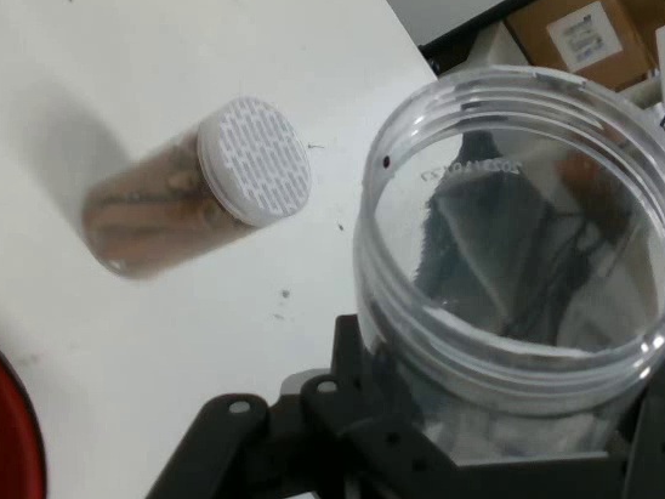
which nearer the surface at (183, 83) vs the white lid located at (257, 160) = white lid located at (257, 160)
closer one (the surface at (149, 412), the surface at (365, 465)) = surface at (365, 465)
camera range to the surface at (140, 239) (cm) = 40
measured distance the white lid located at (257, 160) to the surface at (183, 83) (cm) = 18
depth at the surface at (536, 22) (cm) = 128
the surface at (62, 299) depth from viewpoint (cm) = 40
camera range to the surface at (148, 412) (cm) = 42
